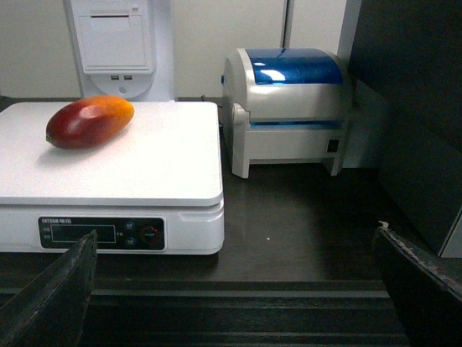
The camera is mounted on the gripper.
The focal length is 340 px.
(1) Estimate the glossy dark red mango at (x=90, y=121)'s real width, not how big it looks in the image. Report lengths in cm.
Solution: Approximately 6 centimetres.
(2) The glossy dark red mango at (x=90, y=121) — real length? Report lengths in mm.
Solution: 114 millimetres or so.
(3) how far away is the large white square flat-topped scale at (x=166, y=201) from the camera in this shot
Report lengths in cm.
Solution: Somewhere near 34 centimetres.
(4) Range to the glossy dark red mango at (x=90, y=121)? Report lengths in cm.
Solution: It's 40 centimetres away.
